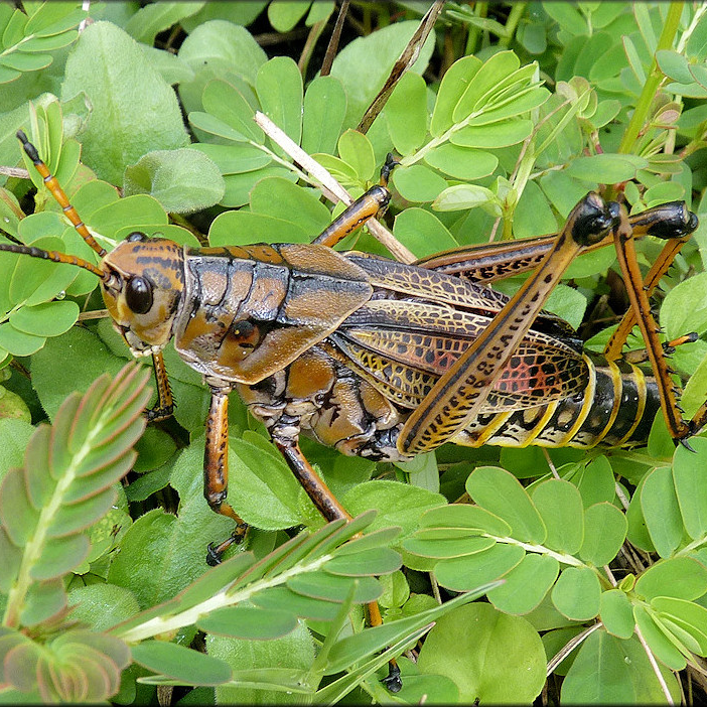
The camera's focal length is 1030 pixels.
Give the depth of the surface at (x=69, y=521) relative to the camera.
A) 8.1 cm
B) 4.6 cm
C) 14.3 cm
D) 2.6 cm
A) 8.1 cm
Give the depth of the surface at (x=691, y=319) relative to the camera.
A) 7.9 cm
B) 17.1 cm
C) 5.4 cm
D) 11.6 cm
D) 11.6 cm
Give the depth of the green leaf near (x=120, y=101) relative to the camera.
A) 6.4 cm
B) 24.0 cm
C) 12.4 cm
C) 12.4 cm
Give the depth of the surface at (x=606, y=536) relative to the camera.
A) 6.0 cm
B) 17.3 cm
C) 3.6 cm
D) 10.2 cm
D) 10.2 cm
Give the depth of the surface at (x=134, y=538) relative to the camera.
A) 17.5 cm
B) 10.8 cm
B) 10.8 cm
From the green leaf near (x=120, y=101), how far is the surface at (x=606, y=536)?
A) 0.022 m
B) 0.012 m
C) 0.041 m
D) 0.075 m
D) 0.075 m
